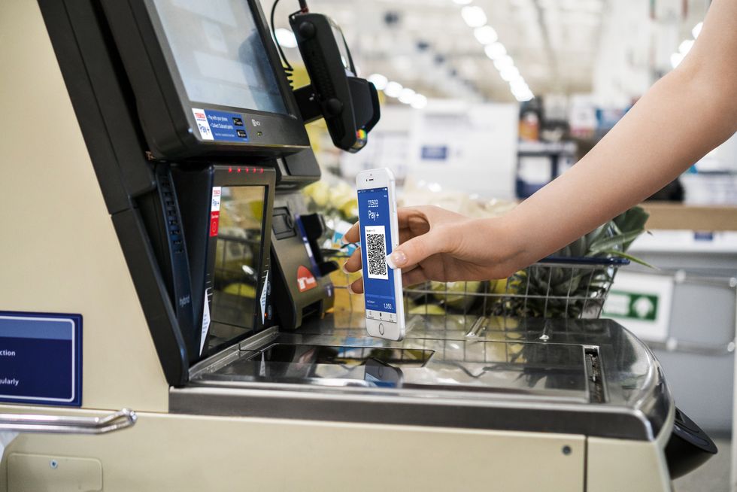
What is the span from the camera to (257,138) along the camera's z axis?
89cm

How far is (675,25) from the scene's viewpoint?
921cm

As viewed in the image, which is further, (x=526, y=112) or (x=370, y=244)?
(x=526, y=112)

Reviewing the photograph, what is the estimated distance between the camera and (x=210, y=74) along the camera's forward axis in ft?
2.86

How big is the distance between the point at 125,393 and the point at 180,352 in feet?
0.33

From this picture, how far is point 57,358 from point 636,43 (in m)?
10.7

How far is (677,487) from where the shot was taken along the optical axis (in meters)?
2.82

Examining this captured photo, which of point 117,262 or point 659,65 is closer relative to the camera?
point 117,262

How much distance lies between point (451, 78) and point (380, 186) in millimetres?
17584

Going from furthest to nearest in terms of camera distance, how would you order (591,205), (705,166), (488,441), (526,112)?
1. (526,112)
2. (705,166)
3. (591,205)
4. (488,441)

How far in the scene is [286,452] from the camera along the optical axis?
77 centimetres

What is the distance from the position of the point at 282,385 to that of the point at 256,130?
0.34 metres

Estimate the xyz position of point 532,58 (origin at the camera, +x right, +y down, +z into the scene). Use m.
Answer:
(3.69, -4.23, 15.27)

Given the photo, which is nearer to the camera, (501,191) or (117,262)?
(117,262)

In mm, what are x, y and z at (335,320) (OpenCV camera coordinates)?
(-60, 133, 1205)

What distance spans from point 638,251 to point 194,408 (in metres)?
3.31

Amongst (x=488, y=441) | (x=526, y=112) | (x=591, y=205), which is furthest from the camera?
(x=526, y=112)

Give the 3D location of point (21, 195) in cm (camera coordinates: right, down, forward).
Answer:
(-43, -6, 84)

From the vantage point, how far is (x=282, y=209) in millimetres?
1166

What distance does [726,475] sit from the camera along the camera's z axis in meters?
2.94

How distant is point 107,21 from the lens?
799 mm

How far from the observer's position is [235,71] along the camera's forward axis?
0.96 meters

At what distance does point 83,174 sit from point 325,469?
1.47ft
